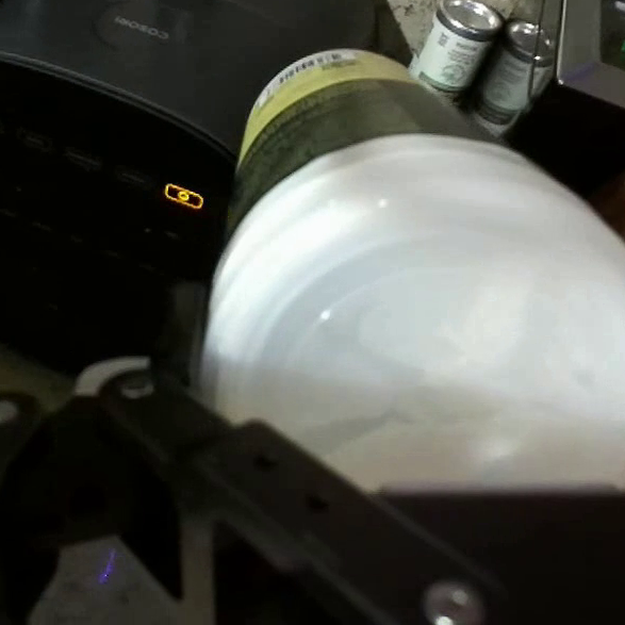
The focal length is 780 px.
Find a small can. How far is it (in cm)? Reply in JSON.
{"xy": [467, 21], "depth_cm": 59.9}
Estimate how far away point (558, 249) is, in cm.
12.6
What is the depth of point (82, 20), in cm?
47.1
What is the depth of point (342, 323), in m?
0.129
